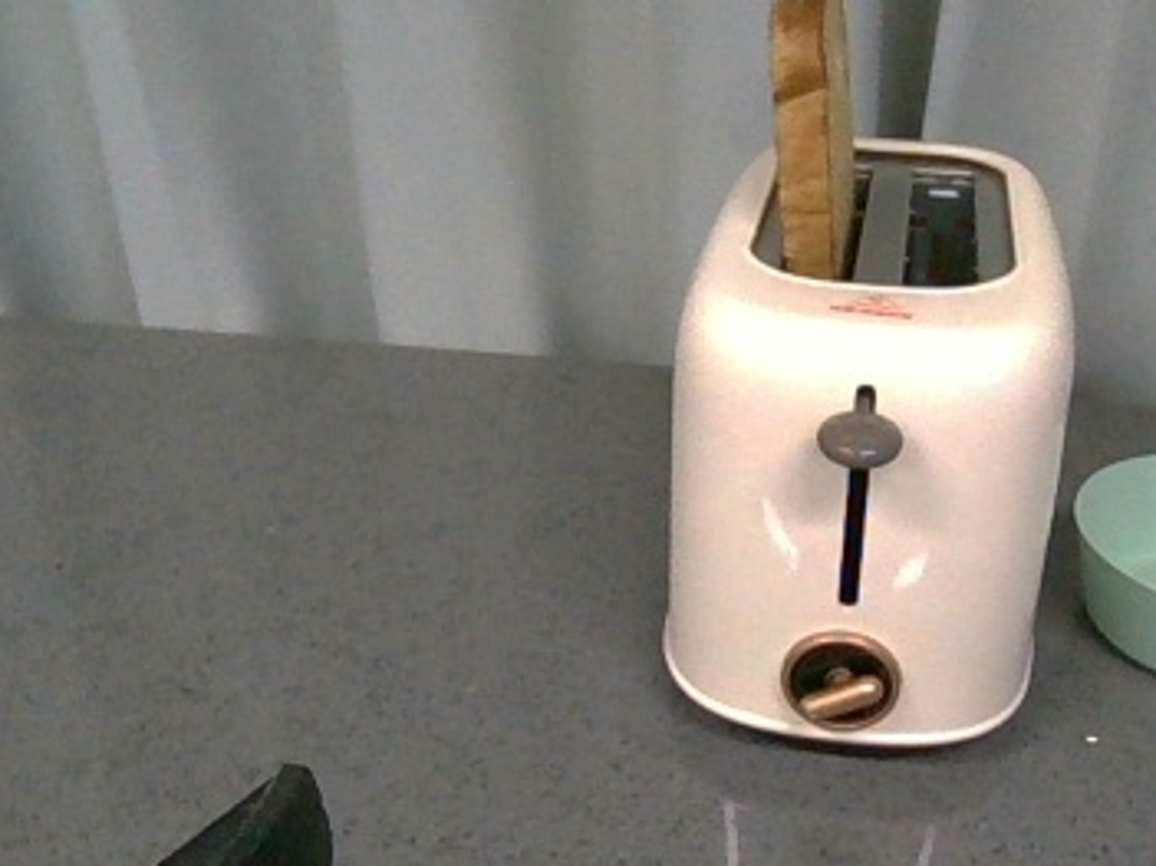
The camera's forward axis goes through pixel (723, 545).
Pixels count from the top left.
### Give the white pop-up toaster's coordinates in the camera frame, in cm, with axes x right, y up, z backward.
(4.0, 3.5, -36.8)

### Determine the 3D coordinates of the brown slice in the camera frame, defined as x right, y up, z backward, and express them in cm.
(2.7, 16.1, -41.4)

